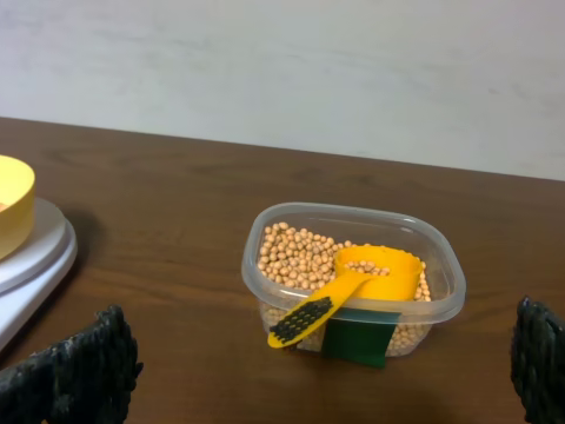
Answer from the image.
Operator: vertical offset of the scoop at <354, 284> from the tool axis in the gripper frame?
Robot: Down: 7.4 centimetres.
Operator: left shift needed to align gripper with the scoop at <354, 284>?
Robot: Nope.
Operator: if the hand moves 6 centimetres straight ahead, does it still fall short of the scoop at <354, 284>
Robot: Yep.
